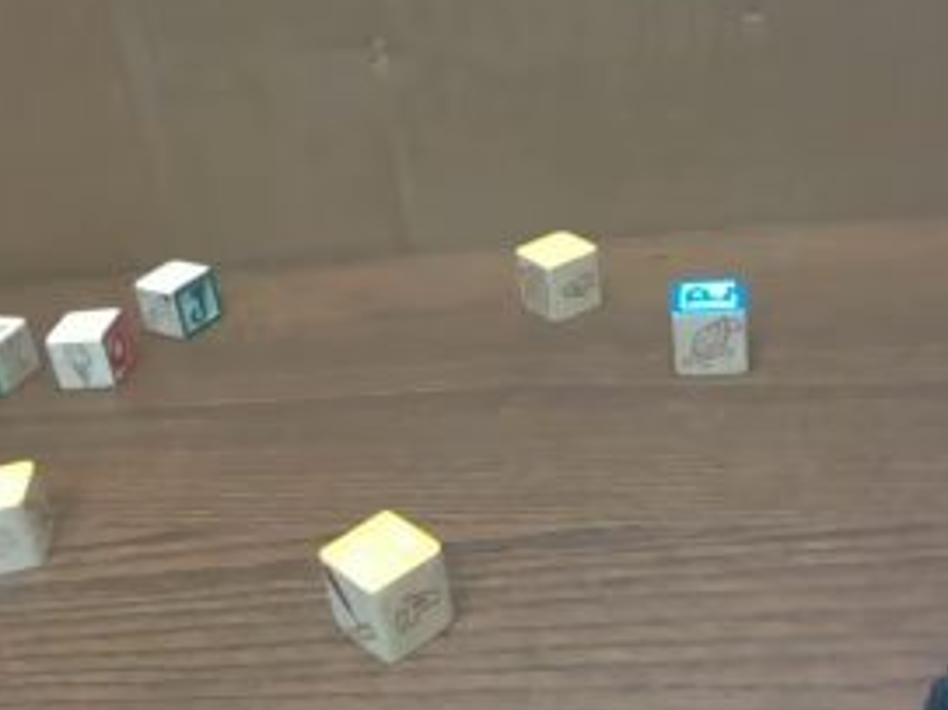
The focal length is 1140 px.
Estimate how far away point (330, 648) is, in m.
0.37
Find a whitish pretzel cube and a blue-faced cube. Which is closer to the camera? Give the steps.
Whitish pretzel cube: at (383, 557), depth ≈ 35.7 cm
Blue-faced cube: at (711, 299), depth ≈ 46.6 cm
Compare the depths: 35.7 < 46.6
Answer: whitish pretzel cube
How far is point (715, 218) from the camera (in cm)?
60.0
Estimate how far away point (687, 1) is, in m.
0.55
